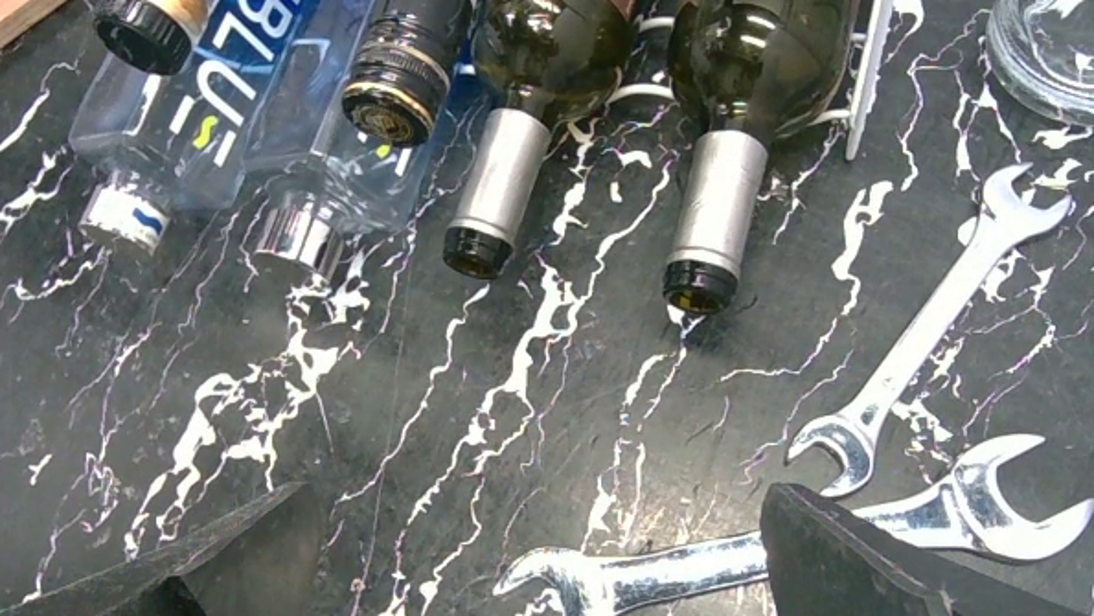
The width across the ribbed black cap seen at column 140, row 32 works out to 2.1 centimetres.
Out of the ribbed black cap seen at column 140, row 32 and the bottle seen at column 769, row 8, the one further from the camera is the bottle.
From the lens, the wrench seen at column 844, row 433 is about 32.2 centimetres away.
